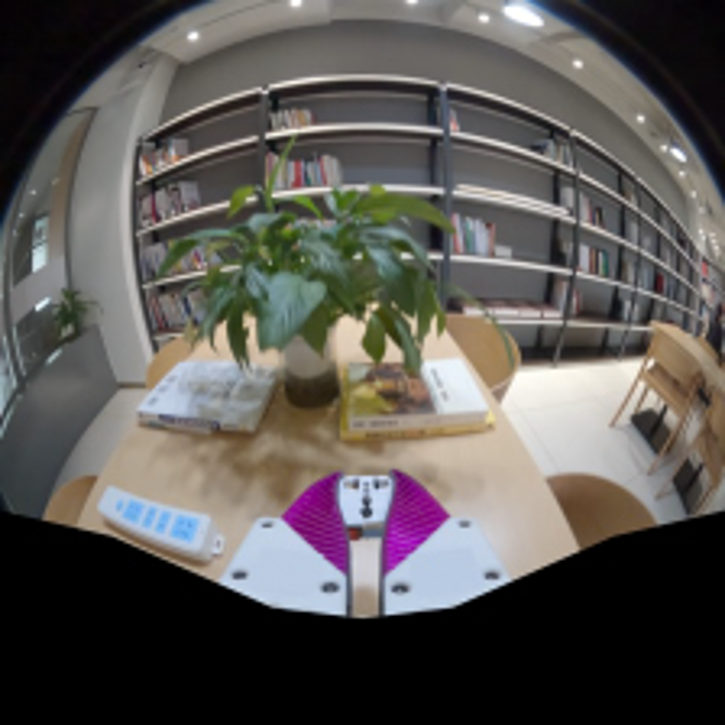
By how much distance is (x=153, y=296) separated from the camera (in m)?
1.781

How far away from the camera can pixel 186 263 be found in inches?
64.97

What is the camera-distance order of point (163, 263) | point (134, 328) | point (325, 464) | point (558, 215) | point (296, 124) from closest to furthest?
point (163, 263) → point (325, 464) → point (296, 124) → point (558, 215) → point (134, 328)

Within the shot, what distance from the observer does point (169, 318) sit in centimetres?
184.6

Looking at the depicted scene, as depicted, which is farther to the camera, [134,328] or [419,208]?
[134,328]

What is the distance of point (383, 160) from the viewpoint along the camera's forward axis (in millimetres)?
1525

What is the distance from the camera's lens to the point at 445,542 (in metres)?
0.082

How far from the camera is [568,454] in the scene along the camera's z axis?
1185 millimetres

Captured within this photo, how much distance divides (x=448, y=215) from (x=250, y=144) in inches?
51.76

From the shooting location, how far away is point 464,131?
137.8 cm

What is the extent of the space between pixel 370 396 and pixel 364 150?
1.794 metres

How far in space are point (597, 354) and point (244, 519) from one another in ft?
9.995

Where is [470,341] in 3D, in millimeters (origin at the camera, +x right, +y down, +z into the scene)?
(353, -66, 882)

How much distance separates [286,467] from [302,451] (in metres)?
0.036

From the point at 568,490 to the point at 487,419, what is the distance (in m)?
0.197

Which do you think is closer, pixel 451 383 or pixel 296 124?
pixel 451 383

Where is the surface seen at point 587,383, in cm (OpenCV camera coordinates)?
(181.5, 17.8, 174.2)

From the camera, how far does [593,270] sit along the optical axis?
1.728 meters

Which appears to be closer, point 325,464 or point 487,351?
point 325,464

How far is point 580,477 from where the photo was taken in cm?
31.6

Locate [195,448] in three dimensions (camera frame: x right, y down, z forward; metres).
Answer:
(-0.264, 0.137, 0.375)

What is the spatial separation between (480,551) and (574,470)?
154.9 centimetres

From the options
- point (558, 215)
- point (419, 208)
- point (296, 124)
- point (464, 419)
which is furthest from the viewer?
point (558, 215)
